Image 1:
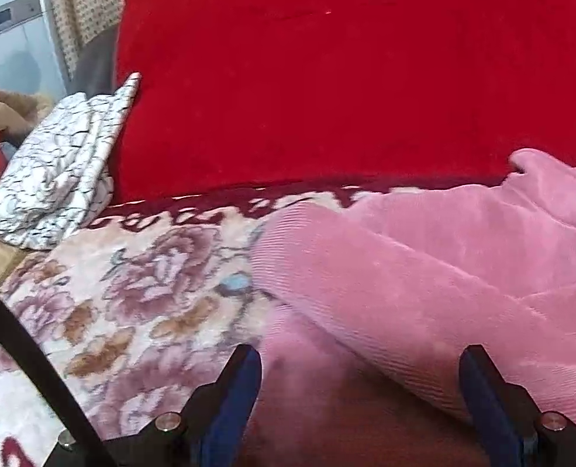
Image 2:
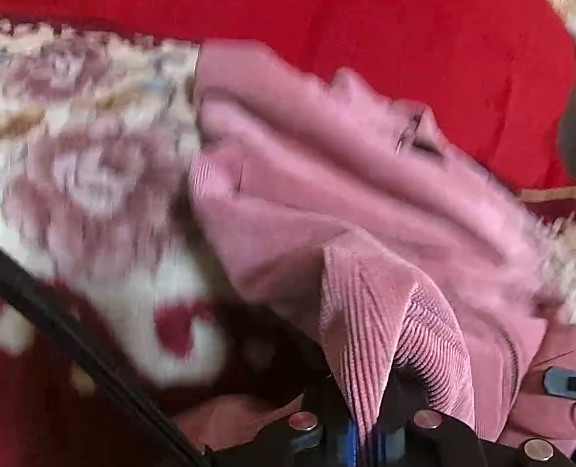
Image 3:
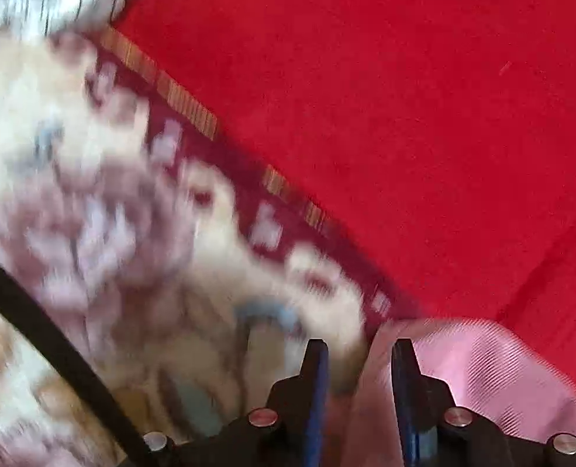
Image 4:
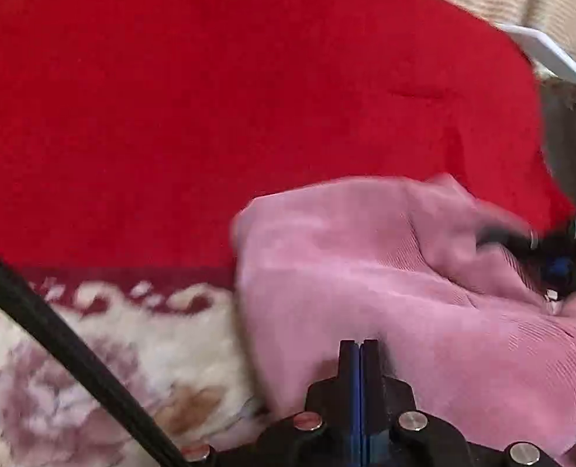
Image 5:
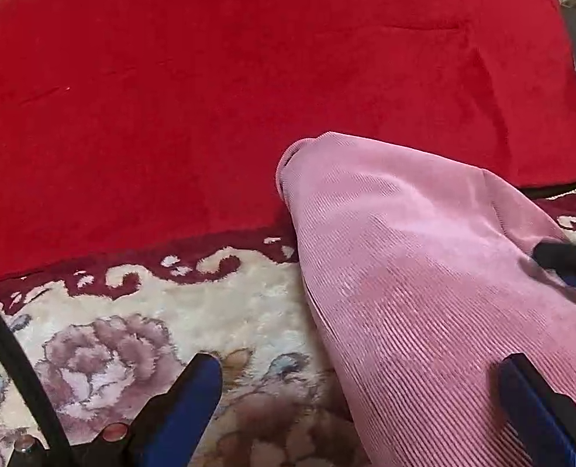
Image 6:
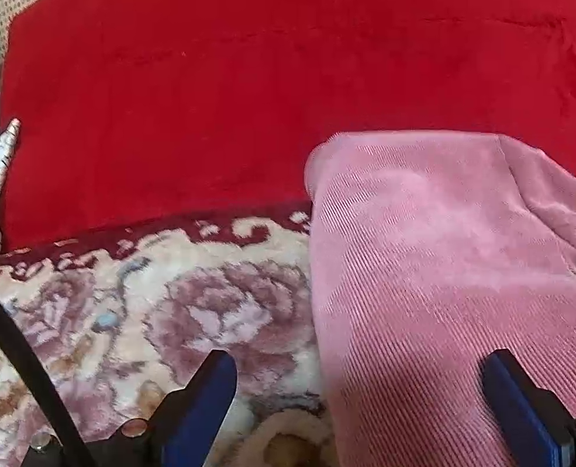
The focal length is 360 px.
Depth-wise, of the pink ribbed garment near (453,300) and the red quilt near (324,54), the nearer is the pink ribbed garment.
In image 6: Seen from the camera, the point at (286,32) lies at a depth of 448 mm.
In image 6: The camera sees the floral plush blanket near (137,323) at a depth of 258 mm.
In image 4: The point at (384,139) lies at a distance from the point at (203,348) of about 376 mm.
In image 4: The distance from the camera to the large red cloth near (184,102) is 441 mm.
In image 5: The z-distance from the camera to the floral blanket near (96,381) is 224 mm.
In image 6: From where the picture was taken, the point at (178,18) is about 468 mm away.
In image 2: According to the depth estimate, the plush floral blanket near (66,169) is 193 mm from the camera.
